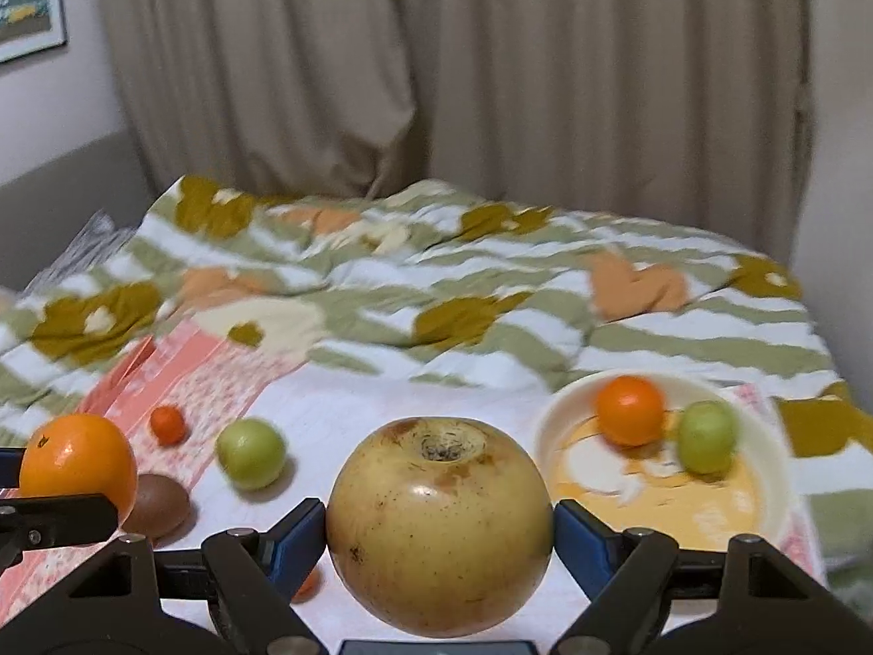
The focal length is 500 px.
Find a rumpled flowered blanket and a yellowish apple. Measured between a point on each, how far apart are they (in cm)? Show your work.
Rumpled flowered blanket: at (430, 298), depth ≈ 90.3 cm
Yellowish apple: at (437, 524), depth ≈ 11.1 cm
Offset in the image plane ≈ 19.7 cm
Depth offset = 90.3 − 11.1 = 79.2 cm
Total distance = √(offset in the image plane² + depth offset²) = √(19.7² + 79.2²) = 81.6 cm
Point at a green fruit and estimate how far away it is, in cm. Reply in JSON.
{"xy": [706, 436], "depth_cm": 31.2}
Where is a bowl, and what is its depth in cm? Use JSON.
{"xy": [755, 438], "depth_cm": 32.7}
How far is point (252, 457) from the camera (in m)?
0.337
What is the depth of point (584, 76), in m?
1.101
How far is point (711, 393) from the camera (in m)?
0.361
